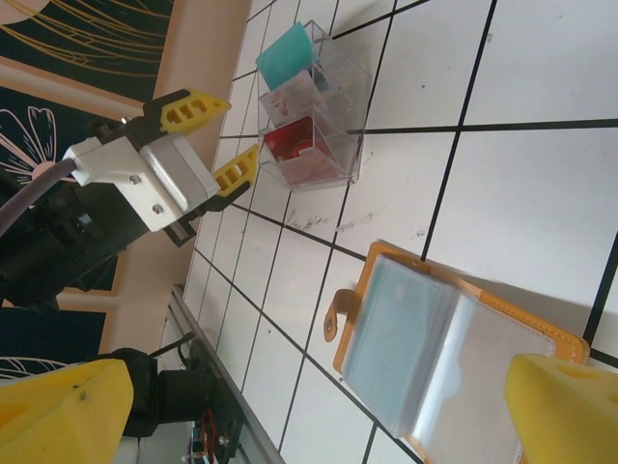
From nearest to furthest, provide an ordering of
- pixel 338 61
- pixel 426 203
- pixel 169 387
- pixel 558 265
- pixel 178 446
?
1. pixel 558 265
2. pixel 426 203
3. pixel 338 61
4. pixel 169 387
5. pixel 178 446

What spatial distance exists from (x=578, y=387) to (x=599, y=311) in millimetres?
116

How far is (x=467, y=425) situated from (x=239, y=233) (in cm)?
37.7

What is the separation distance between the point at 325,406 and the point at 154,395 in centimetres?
23.7

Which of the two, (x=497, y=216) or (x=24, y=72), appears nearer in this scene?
(x=497, y=216)

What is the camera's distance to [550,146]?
0.620 feet

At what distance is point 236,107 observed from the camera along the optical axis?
0.615m

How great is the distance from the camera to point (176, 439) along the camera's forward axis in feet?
1.913

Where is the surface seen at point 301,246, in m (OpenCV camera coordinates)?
(-0.007, 0.011, 0.375)

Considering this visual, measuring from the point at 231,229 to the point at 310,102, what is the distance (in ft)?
0.912

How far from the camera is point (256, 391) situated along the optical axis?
404 millimetres

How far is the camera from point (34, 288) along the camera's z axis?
0.844ft

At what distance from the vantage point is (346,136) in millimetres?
331

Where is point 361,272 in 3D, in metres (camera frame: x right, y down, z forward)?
(0.040, 0.027, 0.286)

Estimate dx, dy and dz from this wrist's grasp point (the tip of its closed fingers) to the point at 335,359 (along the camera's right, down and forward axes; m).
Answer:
(0.019, 0.060, 0.199)

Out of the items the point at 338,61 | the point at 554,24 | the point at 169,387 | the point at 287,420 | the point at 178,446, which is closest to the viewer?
the point at 554,24

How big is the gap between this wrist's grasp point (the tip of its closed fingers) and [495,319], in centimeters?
13.2

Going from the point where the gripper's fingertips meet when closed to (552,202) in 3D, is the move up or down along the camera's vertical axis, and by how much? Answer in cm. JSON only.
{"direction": "up", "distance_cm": 5.1}

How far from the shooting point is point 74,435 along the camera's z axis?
0.242ft

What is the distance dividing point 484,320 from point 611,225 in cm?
7.0

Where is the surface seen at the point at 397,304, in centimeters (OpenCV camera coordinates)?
(5.6, 4.2, 23.9)

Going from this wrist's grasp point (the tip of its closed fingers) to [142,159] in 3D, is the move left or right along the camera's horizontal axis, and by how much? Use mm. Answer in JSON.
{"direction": "left", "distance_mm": 93}

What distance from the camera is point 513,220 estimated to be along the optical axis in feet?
0.654

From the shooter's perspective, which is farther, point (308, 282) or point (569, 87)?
point (308, 282)

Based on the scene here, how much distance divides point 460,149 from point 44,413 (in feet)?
0.772

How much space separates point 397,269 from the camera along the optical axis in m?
0.244

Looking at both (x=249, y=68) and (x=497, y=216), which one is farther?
(x=249, y=68)
